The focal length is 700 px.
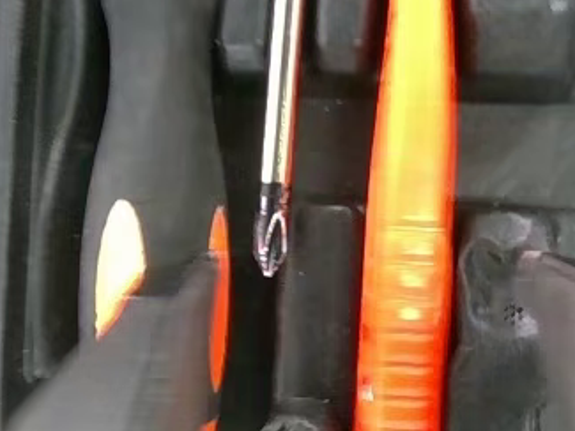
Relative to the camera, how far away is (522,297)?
0.104m

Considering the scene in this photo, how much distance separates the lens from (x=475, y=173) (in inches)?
4.62

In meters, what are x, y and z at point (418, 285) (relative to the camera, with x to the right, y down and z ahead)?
(0.020, 0.011, 0.106)

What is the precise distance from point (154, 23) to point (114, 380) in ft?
0.210

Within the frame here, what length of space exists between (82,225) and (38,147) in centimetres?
1.5

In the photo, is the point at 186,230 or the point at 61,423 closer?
the point at 61,423

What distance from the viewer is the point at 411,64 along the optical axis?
107 millimetres

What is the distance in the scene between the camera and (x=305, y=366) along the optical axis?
0.111 meters

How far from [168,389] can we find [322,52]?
6.4 centimetres

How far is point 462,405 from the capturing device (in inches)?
4.13

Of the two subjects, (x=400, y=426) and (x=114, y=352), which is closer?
(x=114, y=352)

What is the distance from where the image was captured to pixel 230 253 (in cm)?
11.9

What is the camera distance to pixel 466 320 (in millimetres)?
106

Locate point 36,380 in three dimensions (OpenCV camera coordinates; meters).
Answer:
(-0.042, 0.028, 0.119)

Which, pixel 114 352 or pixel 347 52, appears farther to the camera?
pixel 347 52

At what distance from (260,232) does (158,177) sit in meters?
0.019

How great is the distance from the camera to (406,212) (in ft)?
0.348

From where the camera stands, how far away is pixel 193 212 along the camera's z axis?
0.114m

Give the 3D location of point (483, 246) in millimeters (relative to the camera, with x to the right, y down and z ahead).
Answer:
(30, 5, 107)

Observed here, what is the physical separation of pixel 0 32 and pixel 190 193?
4.0cm
